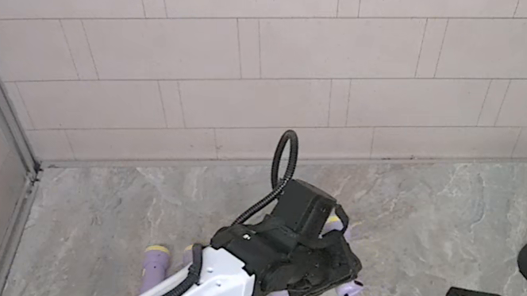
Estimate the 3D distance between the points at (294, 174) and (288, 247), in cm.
8.4
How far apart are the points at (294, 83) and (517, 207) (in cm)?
49.3
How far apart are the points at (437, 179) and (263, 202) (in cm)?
61.1
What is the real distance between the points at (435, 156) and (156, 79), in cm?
59.8
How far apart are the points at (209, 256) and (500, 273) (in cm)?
65.0
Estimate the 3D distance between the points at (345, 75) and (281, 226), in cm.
52.0
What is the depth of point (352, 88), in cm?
112.2
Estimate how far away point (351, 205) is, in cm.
114.6
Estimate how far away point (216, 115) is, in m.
1.165
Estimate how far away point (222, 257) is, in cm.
60.0
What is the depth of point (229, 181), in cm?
117.9
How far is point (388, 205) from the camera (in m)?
1.148
